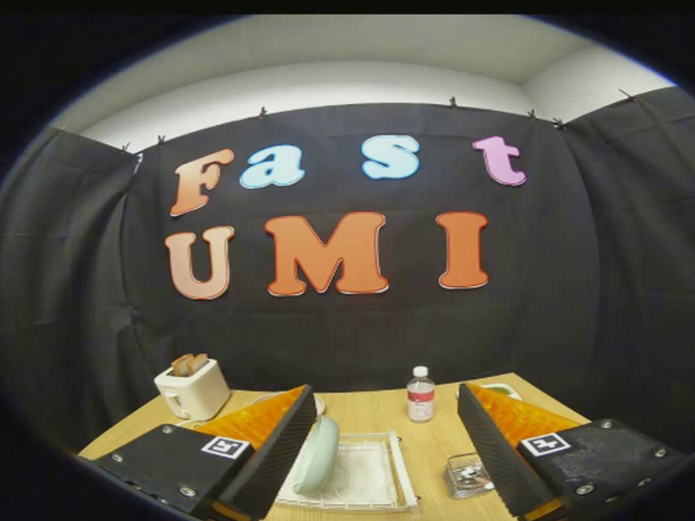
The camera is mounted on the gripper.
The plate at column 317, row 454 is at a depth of 30.1 centimeters.
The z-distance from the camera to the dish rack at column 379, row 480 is 34.5 centimeters.
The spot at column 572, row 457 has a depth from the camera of 4.1 centimeters.
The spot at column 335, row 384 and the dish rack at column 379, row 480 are 46.4 centimeters apart.
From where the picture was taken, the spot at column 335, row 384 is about 80.0 centimeters away.
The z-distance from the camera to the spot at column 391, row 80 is 90.7 centimeters.
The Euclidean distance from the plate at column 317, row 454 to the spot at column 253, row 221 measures 74.9 centimeters.
